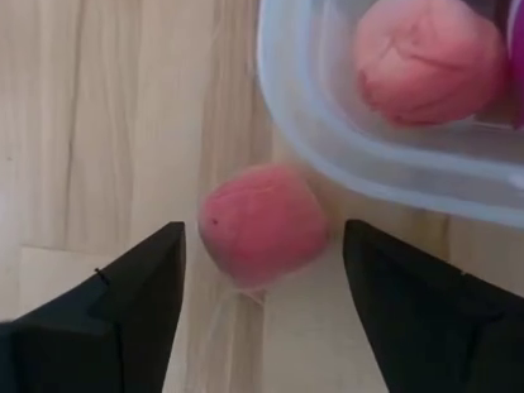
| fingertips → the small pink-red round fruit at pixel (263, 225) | 0.8 cm. |
